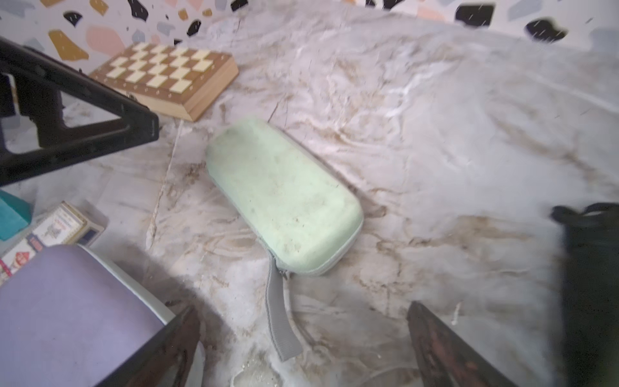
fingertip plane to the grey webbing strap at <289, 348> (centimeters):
2.5
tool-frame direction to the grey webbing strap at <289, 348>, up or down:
down
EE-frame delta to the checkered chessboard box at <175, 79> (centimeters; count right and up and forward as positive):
(-19.9, +8.3, +29.9)
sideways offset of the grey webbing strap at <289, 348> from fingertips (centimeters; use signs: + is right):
-1.2
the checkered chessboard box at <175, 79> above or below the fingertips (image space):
above
